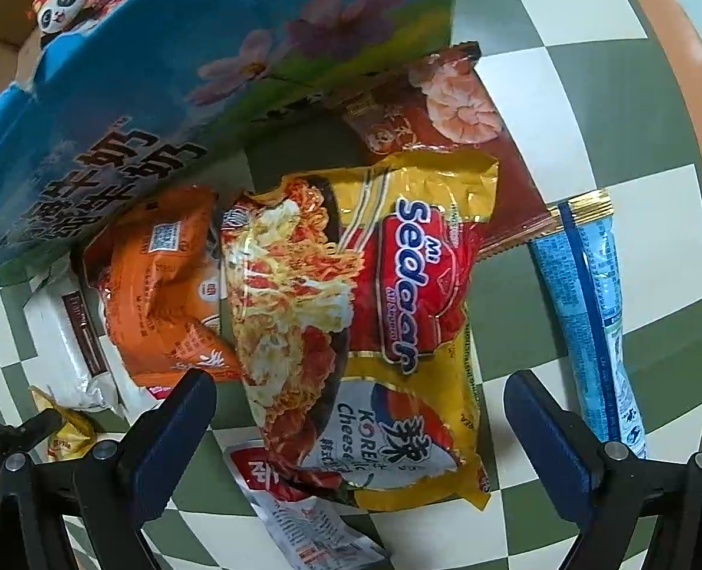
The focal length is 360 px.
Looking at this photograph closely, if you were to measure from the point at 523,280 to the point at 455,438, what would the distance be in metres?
0.078

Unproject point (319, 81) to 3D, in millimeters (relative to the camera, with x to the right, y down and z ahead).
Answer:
(-12, -76, 121)

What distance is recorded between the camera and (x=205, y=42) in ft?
0.234

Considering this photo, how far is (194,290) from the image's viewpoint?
0.541 feet

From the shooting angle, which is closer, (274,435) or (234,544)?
(274,435)

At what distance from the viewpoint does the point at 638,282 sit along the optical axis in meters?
0.143

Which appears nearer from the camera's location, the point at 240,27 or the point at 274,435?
the point at 240,27

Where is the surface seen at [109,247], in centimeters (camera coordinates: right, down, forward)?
(-14.9, -2.2, 18.7)

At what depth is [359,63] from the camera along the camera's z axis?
0.115 m

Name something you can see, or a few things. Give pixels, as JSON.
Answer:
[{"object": "orange band", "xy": [674, 47]}]

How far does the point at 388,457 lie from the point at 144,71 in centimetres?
16.1

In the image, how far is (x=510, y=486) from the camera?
17.4 centimetres

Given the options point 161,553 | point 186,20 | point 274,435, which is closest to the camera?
point 186,20

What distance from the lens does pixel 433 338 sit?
0.136 meters

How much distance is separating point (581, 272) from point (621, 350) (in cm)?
4.7

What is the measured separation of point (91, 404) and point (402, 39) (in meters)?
0.276

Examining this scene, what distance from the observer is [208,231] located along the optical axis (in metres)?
0.164

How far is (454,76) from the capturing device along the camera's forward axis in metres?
0.130
